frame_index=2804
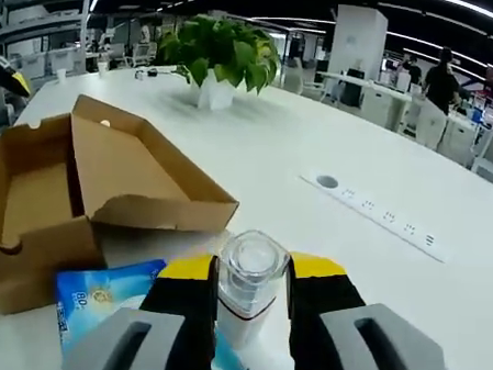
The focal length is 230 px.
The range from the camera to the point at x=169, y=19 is 499.9 cm.
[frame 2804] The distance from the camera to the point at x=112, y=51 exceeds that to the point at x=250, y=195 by 390.4 cm.
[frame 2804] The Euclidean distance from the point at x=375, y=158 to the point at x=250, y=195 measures 35.9 cm.
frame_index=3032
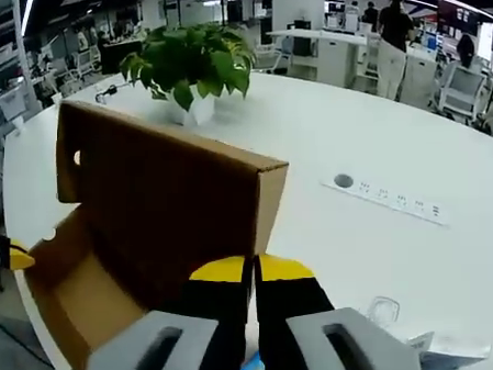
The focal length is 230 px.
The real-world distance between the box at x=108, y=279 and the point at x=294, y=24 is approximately 518.8 cm.
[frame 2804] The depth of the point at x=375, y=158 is 50.5 cm.
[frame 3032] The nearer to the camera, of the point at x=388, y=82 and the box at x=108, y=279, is the box at x=108, y=279.
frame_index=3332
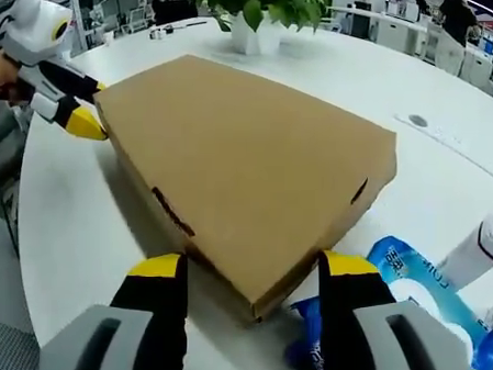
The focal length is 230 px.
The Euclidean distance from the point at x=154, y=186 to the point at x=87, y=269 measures 14.4 cm.
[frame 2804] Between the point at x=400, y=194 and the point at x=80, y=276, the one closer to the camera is the point at x=80, y=276.
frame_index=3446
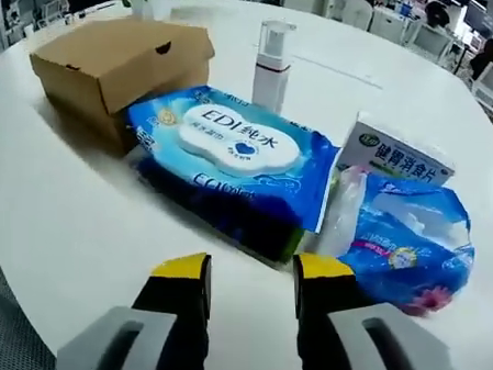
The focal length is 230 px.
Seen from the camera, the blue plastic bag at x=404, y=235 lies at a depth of 12.5 cm.
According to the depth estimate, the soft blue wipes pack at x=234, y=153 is 17.2 cm from the camera.
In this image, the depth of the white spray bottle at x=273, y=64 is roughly 18.1 cm.
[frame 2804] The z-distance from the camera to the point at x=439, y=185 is 42.7 cm.
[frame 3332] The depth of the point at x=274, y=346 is 13.6 cm.
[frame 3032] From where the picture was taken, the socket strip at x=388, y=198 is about 38.6 cm away.
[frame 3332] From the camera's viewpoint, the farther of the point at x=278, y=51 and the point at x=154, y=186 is the point at x=278, y=51.
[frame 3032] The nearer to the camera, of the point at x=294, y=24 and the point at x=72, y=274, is the point at x=72, y=274.
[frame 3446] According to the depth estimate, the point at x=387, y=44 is 62.5 cm from the camera.
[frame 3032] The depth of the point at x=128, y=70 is 50.4 cm.
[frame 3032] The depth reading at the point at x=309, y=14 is 404.6 cm.
